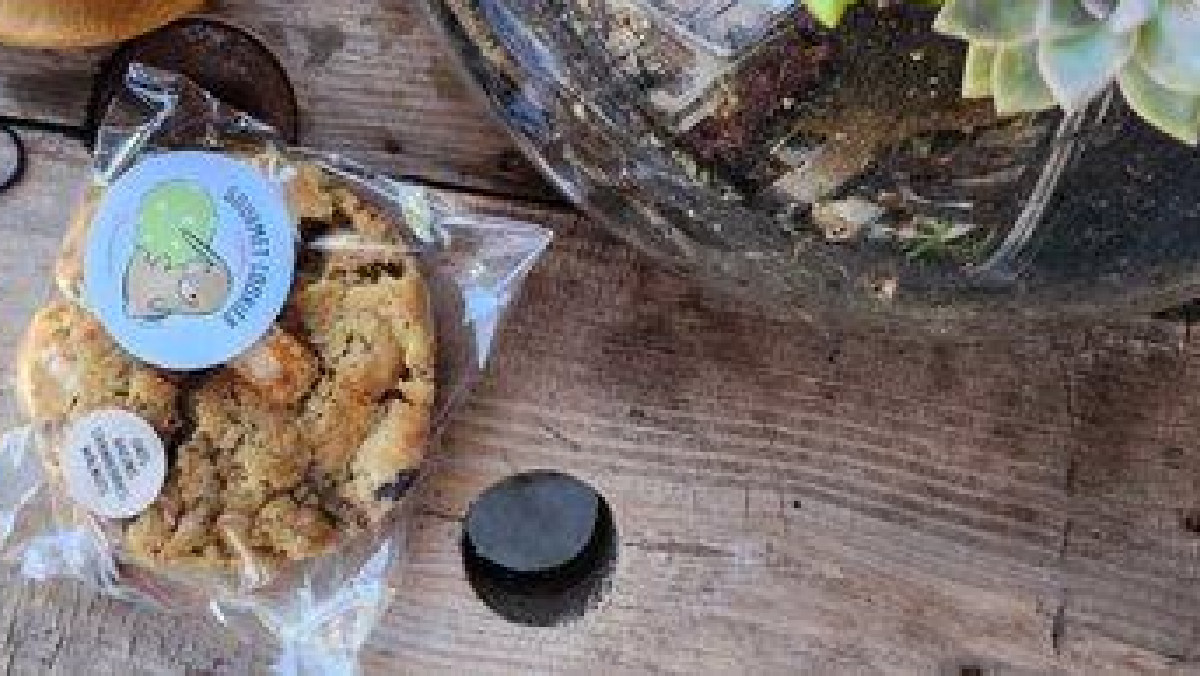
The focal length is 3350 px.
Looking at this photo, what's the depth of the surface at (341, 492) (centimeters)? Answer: 94.4
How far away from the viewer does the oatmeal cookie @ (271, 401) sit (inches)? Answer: 37.0
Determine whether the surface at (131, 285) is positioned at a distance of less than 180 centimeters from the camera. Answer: Yep.
